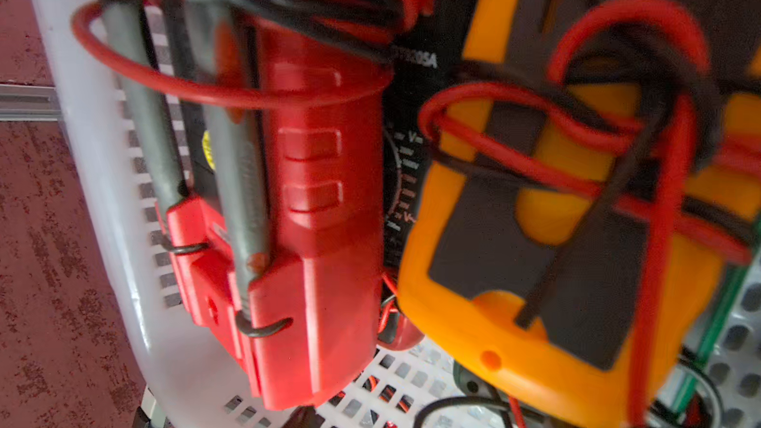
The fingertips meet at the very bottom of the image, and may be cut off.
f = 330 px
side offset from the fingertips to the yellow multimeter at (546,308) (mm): right by 24
